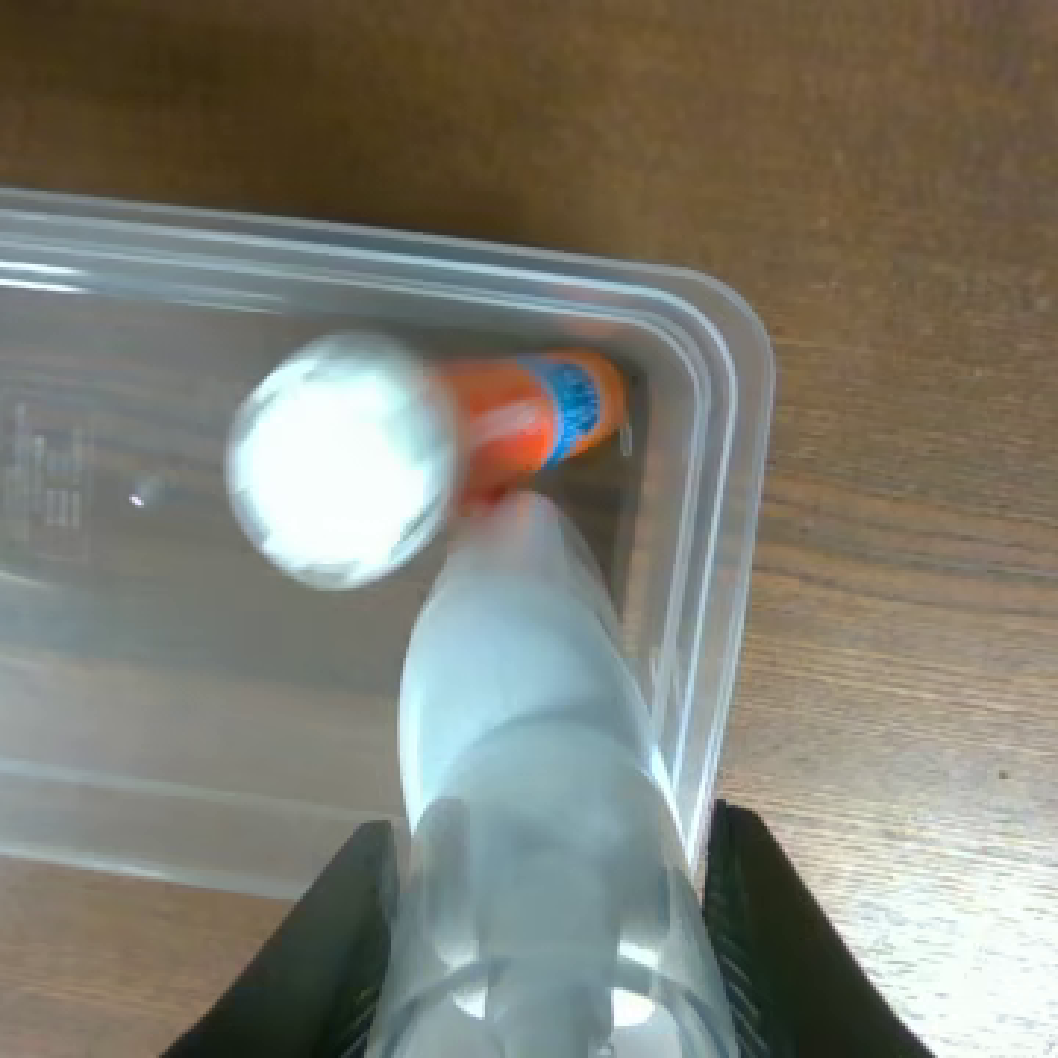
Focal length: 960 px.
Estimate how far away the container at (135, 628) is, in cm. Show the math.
Actual span ≈ 20.6 cm
Edge pixels: (109, 868), (181, 210)
Span in the image = √((181 − 109)² + (868 − 210)²) = 662 px
Depth = focal length × actual span ÷ span in the image = 960 × 20.6 ÷ 662 = 29.9 cm
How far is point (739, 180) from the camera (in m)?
0.266
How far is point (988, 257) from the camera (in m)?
0.264
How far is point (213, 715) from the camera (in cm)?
29.6
